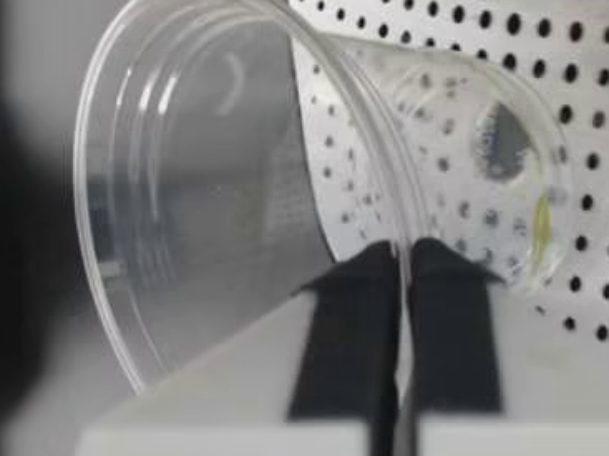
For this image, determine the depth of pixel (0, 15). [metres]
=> 0.559 metres.
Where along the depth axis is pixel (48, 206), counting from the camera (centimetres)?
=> 52.7 centimetres.
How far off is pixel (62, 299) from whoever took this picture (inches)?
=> 20.6 inches.
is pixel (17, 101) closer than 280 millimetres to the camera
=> Nope.
